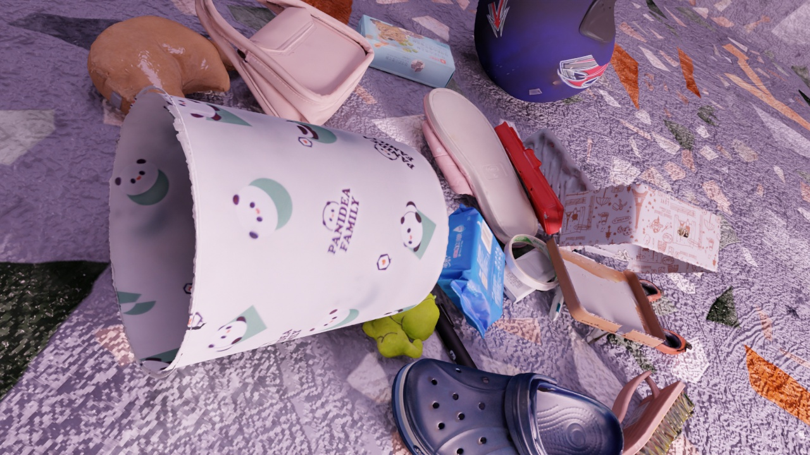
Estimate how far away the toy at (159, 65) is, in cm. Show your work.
Endpoints: (87, 67), (227, 68)
Actual size ≈ 17.6 cm
Size in pixels = √((227 − 87)² + (68 − 67)²) = 140 px
Focal length ≈ 580 px
Depth = focal length × actual size / size in pixels = 580 × 17.6 / 140 = 72.9 cm
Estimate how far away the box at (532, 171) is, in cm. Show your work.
Endpoints: (505, 121), (558, 233)
Actual size ≈ 19.2 cm
Size in pixels = √((558 − 505)² + (233 − 121)²) = 124 px
Depth = focal length × actual size / size in pixels = 580 × 19.2 / 124 = 89.8 cm
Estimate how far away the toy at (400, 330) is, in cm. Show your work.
Endpoints: (362, 329), (435, 296)
Actual size ≈ 8.8 cm
Size in pixels = √((435 − 362)² + (329 − 296)²) = 80 px
Depth = focal length × actual size / size in pixels = 580 × 8.8 / 80 = 63.8 cm
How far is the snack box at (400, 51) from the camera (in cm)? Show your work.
Endpoints: (356, 29), (454, 64)
Actual size ≈ 18.0 cm
Size in pixels = √((454 − 356)² + (64 − 29)²) = 104 px
Depth = focal length × actual size / size in pixels = 580 × 18.0 / 104 = 100.4 cm
